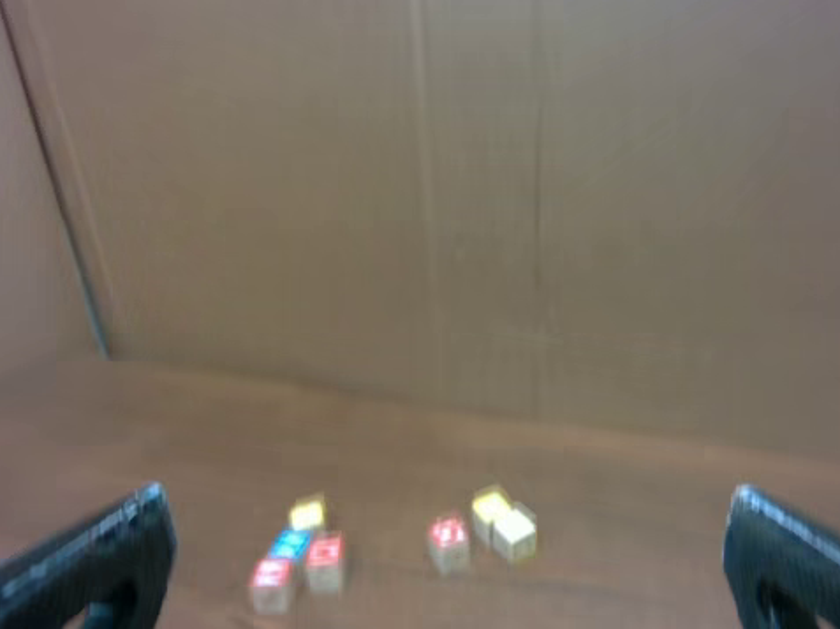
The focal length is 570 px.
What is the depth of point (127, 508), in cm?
8.2
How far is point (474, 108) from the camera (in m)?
0.658
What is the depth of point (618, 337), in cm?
68.8
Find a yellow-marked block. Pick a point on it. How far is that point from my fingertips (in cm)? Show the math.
Where the fingertips would meet: at (444, 519), depth ≈ 9.5 cm
Yellow-marked block: at (492, 506), depth ≈ 56.3 cm
Forward = object depth - fingertip depth = 56.3 - 9.5 = 46.8 cm
Right of the fingertips ≈ 4.6 cm
Down from the fingertips ≈ 15.9 cm
Straight-line distance = √(forward² + right² + down²) = √(46.8² + 4.6² + 15.9²) = 49.6 cm
